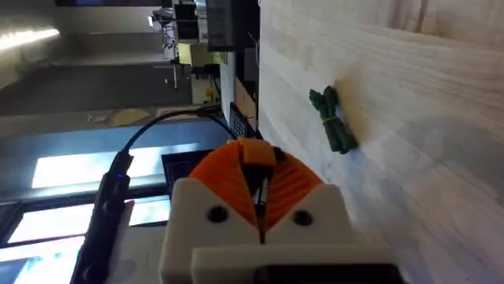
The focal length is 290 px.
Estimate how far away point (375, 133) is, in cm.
30.6
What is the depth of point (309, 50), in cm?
45.4
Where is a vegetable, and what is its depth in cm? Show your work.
Location: (335, 122)
Edge pixels: (322, 92), (346, 152)
Size in the image = sqrt((346 - 322)**2 + (152 - 92)**2) = 65 px
Real size ~ 8.7 cm
Depth = focal length * real size / size in the image = 290 * 8.7 / 65 = 38.8 cm
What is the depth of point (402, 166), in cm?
27.1
